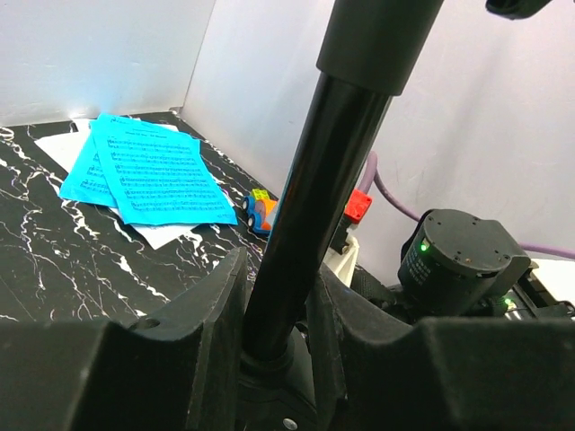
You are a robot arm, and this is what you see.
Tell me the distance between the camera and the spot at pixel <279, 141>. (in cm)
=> 77.7 centimeters
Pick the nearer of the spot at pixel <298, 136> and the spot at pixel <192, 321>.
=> the spot at pixel <192, 321>
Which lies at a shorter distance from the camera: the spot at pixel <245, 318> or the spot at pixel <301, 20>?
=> the spot at pixel <245, 318>
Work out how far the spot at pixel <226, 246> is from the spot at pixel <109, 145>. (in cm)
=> 30.5 centimeters
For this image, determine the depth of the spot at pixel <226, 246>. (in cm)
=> 60.7 centimeters
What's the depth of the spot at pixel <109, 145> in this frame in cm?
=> 66.4 centimeters
